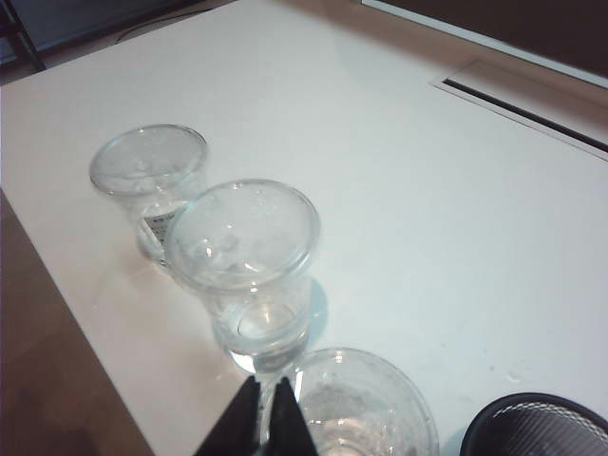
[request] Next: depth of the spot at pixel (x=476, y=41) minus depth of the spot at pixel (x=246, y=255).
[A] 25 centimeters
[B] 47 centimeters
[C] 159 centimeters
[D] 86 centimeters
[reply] B
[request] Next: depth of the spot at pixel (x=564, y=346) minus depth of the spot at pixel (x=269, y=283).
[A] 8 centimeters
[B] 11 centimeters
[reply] B
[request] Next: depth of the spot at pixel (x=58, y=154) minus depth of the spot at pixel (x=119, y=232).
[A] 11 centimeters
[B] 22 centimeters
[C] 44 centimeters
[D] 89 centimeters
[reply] A
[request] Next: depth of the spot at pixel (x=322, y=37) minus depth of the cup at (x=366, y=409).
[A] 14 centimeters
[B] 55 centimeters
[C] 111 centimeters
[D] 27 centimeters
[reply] B
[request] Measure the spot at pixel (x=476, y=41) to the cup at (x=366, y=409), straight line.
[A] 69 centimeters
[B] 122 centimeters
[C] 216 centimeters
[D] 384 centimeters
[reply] A
